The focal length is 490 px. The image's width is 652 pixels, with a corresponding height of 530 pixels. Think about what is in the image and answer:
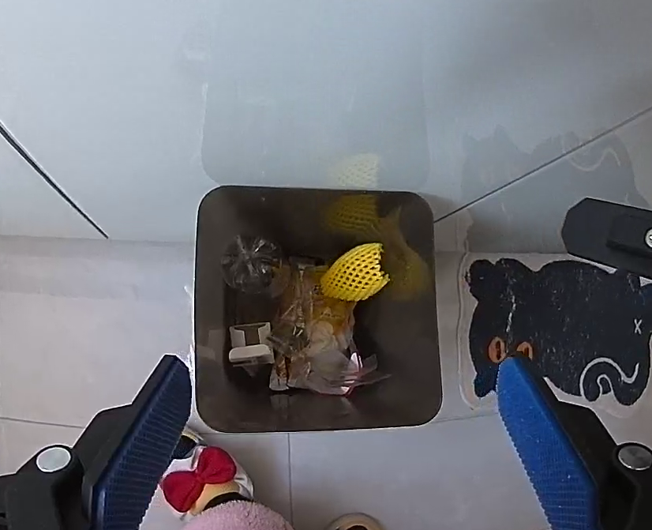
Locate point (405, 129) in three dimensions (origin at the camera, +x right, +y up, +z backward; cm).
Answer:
(4.7, 8.1, -27.9)

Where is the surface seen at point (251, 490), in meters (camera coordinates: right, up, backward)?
(-0.108, -0.322, -0.634)

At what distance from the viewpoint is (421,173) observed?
36.2 cm

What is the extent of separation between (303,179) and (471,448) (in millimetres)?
620

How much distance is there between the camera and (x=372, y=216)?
1.503 feet

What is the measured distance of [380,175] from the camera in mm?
367

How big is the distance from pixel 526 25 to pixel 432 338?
277 millimetres

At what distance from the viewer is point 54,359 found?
2.108ft

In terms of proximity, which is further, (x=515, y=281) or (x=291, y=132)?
(x=515, y=281)

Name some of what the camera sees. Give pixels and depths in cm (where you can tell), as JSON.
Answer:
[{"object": "clear bottle", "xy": [254, 263]}, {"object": "square dark trash bin", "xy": [220, 404], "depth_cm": 37.5}]

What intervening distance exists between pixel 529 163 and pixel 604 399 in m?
0.757

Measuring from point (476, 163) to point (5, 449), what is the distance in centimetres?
76.5

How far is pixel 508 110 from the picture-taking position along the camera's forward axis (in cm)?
24.7

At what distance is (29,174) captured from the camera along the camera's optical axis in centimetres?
34.8

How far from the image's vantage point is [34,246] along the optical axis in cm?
65.3

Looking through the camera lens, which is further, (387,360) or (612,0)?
(387,360)

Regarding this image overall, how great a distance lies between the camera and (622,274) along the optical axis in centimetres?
89.7

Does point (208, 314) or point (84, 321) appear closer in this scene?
point (208, 314)
